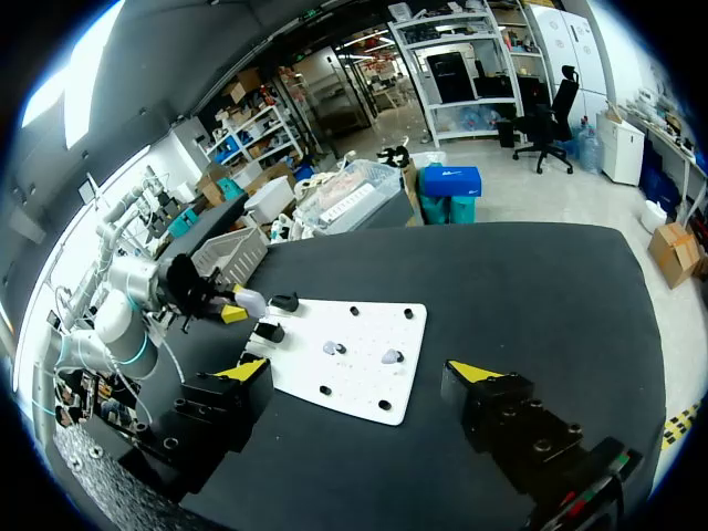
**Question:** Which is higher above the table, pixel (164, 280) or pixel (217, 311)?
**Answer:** Pixel (164, 280)

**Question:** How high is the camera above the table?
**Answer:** 26.6 cm

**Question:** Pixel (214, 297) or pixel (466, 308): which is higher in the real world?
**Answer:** Pixel (214, 297)

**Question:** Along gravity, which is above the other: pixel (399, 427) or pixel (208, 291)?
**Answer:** Pixel (208, 291)

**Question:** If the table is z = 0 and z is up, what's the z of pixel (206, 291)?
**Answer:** 12.4 cm

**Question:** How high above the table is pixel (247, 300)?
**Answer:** 9.8 cm

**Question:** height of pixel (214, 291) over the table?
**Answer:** 11.6 cm

